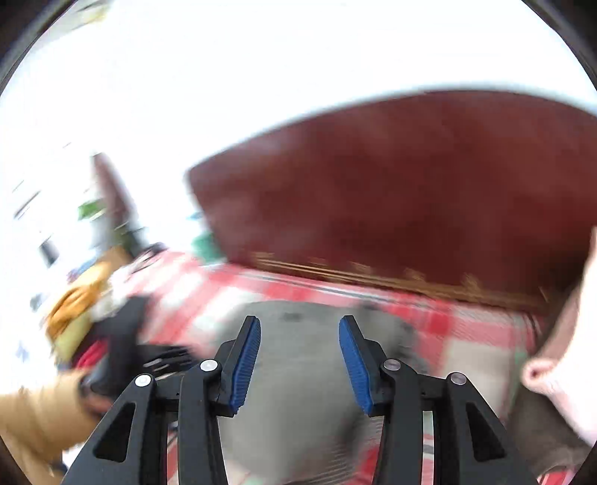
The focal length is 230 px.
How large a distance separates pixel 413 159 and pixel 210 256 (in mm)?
478

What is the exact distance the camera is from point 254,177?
29.4cm

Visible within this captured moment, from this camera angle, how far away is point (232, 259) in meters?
0.470

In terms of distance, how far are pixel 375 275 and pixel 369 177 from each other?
0.407 ft

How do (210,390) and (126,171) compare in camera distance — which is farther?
(126,171)

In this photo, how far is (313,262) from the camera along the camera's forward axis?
0.329m

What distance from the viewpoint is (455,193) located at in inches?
6.39

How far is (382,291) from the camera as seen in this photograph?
276mm

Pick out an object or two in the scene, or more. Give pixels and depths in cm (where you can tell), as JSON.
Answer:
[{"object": "bedcover", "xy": [485, 336], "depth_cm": 16.2}, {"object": "grey shirt", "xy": [299, 410]}, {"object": "tan sleeve", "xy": [30, 422]}, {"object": "headboard", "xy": [410, 187], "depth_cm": 18.6}]

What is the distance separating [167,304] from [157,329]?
0.074 meters

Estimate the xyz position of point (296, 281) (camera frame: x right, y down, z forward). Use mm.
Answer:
(-6, 34, 357)

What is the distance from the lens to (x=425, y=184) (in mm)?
176

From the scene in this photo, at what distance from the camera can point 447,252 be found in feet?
0.657

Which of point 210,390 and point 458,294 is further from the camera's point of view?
point 458,294

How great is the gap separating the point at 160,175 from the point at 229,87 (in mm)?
355

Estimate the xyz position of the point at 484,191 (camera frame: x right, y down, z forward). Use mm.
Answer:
(157, -58, 143)

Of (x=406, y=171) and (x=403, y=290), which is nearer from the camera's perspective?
(x=406, y=171)

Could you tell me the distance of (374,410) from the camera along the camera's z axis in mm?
61
